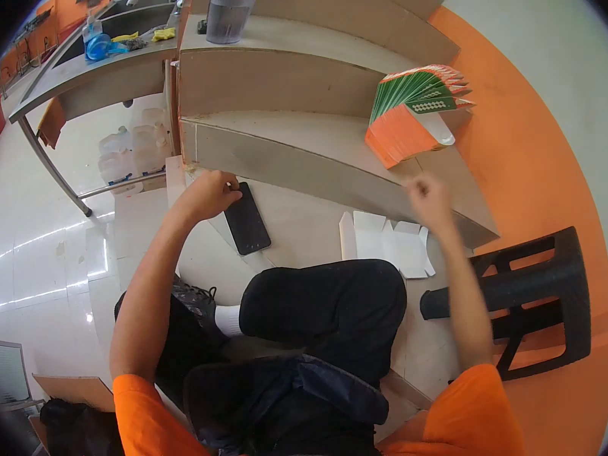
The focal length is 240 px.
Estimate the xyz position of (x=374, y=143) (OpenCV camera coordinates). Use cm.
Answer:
(16.0, -19.6, 50.1)

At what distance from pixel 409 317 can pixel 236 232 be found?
0.491 meters

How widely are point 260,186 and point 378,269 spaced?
334 millimetres

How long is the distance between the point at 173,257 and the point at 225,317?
247 millimetres

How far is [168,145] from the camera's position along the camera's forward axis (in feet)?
2.921

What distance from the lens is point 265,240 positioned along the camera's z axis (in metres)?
0.485

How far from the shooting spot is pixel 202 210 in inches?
11.80

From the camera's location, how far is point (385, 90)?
410 millimetres

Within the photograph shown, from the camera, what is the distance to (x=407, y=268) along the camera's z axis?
0.606m

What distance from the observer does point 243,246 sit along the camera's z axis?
473 millimetres

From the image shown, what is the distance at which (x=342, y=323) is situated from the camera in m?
0.403

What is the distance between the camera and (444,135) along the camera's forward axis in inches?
17.56

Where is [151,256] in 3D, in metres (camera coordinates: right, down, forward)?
(-0.189, 0.033, 0.245)

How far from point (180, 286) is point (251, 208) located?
0.809 ft

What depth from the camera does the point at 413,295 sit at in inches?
23.04

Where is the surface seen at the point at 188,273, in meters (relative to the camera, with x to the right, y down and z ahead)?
(-0.307, 0.118, 0.559)

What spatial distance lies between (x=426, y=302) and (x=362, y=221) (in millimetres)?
303

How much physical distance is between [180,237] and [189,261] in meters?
0.344
